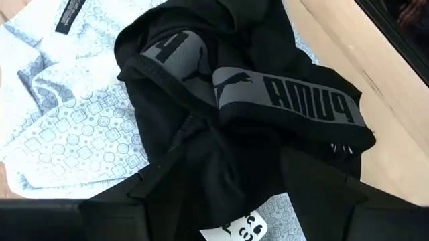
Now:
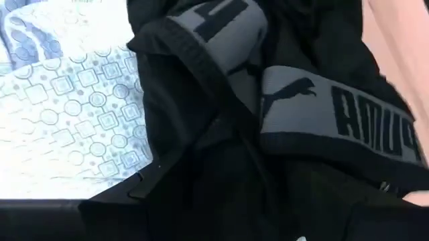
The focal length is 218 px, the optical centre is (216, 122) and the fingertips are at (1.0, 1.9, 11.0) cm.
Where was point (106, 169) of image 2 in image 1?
[117, 171]
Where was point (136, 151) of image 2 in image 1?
[136, 154]
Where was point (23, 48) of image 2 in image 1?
[46, 99]
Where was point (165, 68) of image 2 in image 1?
[144, 87]
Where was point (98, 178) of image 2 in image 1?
[112, 179]
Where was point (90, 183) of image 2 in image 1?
[107, 183]
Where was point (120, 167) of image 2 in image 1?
[126, 167]
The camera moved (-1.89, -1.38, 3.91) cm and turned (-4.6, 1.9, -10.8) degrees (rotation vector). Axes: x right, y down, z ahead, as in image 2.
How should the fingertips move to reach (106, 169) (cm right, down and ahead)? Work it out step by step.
Same point in image 1: (117, 171)
Lens distortion: small
With the camera's turn undone = (117, 171) rotated by (4.6, -1.9, 10.8) degrees = (103, 134)
Shift in y = 134 - 169 = -35 px
Pixels from centre = 134 - 122 = 12 px
Depth = (focal length * move down - pixels from centre * move ahead) / shift = (218 * (-1.38) - 12 * 3.91) / (-35) = (-300.84 - 46.92) / (-35) = -347.76 / (-35) = 9.9 cm
Right of the camera = (x - centre x) * depth / focal length = (106 - 216) * 9.9 / 218 = -5.0 cm
Down from the camera = (y - centre y) * depth / focal length = (169 - 122) * 9.9 / 218 = 2.1 cm
Offset = (right, down, depth) - fingertips = (-5.0, 2.1, 9.9) - (1.0, 1.9, 11.0) = (-6.0, 0.2, -1.1) cm
Between the fingers? no
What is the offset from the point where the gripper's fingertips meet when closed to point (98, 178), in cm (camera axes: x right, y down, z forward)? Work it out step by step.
Same point in image 1: (112, 179)
Lens distortion: small
With the camera's turn undone = (112, 179) rotated by (4.6, -1.9, 10.8) degrees = (97, 140)
Shift in y = 140 - 178 = -38 px
Pixels from centre = 140 - 122 = 18 px
Depth = (focal length * move down - pixels from centre * move ahead) / shift = (218 * (-1.38) - 18 * 3.91) / (-38) = (-300.84 - 70.38) / (-38) = -371.22 / (-38) = 9.8 cm
Right of the camera = (x - centre x) * depth / focal length = (98 - 216) * 9.8 / 218 = -5.3 cm
Down from the camera = (y - centre y) * depth / focal length = (178 - 122) * 9.8 / 218 = 2.5 cm
Offset = (right, down, depth) - fingertips = (-5.3, 2.5, 9.8) - (1.0, 1.9, 11.0) = (-6.3, 0.6, -1.2) cm
Between the fingers? no
